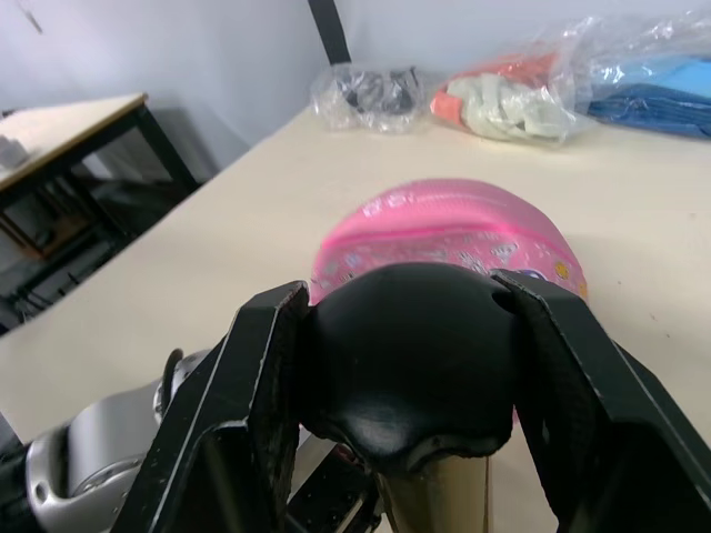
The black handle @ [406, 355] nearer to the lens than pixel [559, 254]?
yes
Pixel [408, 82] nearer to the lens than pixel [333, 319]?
no
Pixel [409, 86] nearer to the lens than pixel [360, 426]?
no
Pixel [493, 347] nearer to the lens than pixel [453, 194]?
yes
